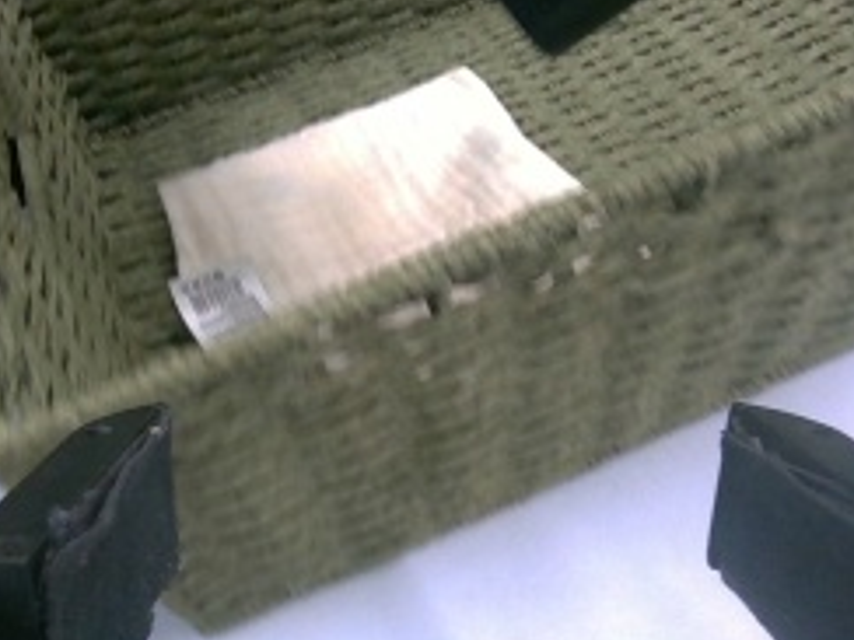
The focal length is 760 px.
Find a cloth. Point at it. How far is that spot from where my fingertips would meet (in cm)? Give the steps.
Where the fingertips would meet: pixel (440, 449), depth ~ 11.2 cm
Cloth: pixel (358, 180), depth ~ 29.2 cm
Ahead = object depth - fingertip depth = 29.2 - 11.2 = 18.0 cm
Right of the fingertips ~ -1.7 cm
Down from the fingertips ~ -9.3 cm
Total distance = sqrt(ahead**2 + right**2 + down**2) = sqrt(18.0**2 + (-1.7)**2 + (-9.3)**2) = 20.3 cm
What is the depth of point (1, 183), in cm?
18.9
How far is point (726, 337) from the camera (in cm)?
20.5
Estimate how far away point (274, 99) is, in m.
0.364
